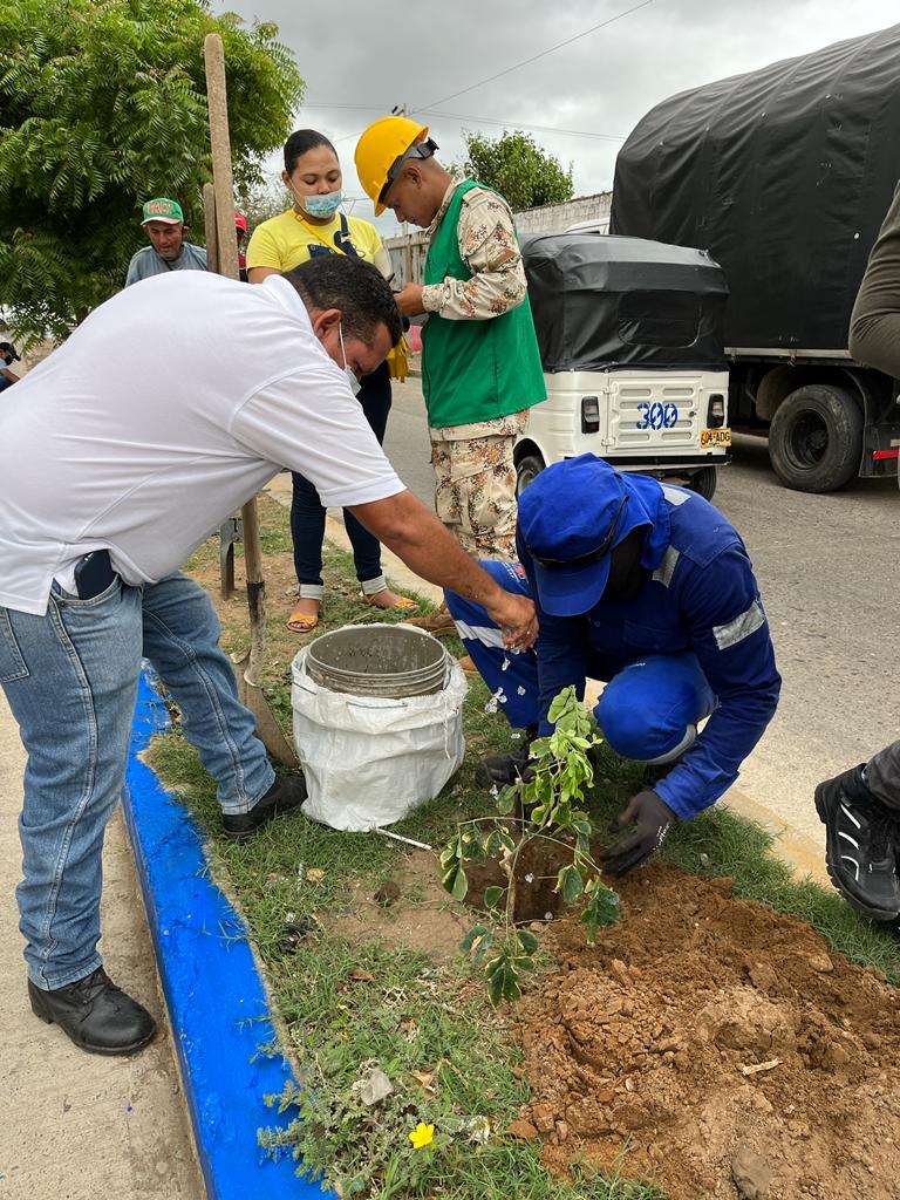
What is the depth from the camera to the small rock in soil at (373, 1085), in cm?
175.1
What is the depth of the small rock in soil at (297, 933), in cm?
227.0
